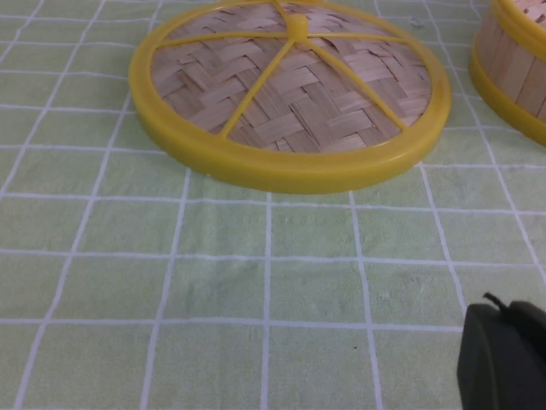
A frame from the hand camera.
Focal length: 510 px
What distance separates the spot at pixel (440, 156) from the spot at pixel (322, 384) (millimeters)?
178 millimeters
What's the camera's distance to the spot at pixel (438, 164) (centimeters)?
32.2 centimeters
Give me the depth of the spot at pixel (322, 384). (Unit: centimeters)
21.7 centimeters
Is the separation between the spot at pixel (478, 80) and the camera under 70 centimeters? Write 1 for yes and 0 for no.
1
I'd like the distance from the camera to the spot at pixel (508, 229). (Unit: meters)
0.286 meters
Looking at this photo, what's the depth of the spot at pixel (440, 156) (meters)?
0.328 meters
